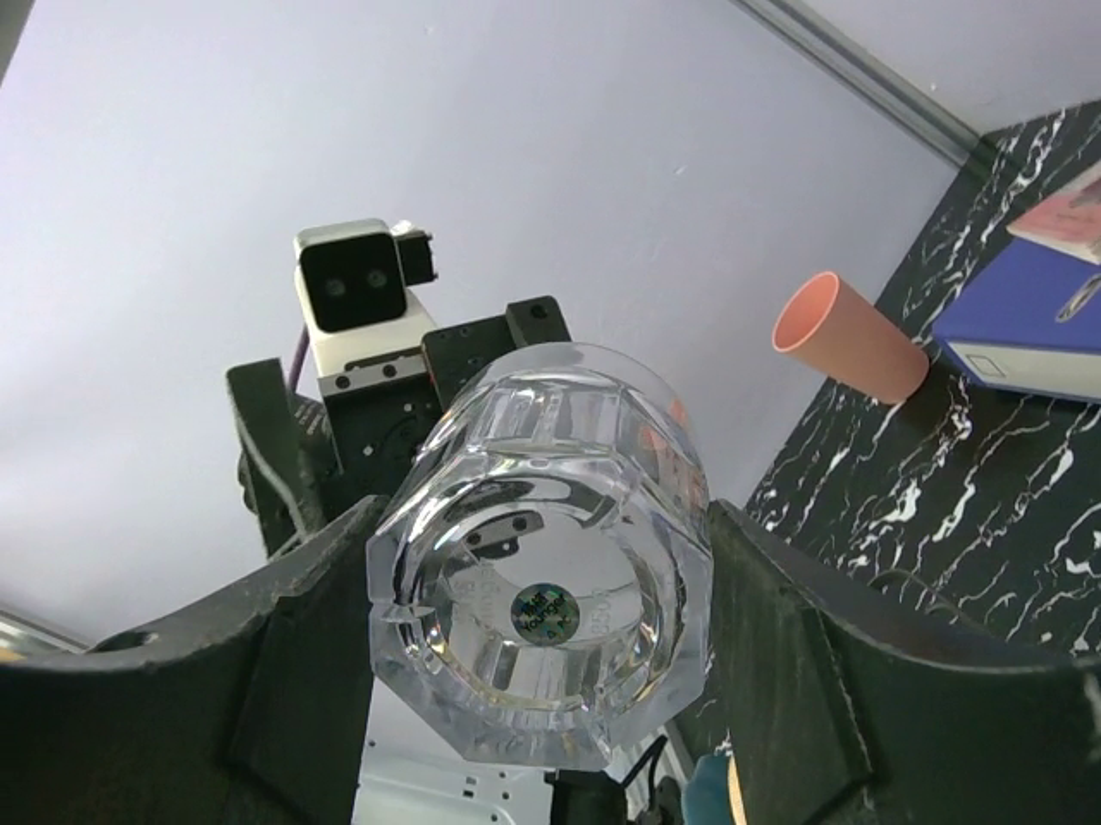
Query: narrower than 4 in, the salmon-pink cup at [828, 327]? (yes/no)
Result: yes
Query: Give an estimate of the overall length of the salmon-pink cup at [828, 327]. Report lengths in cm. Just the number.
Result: 14.3
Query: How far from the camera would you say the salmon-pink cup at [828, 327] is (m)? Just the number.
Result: 0.597
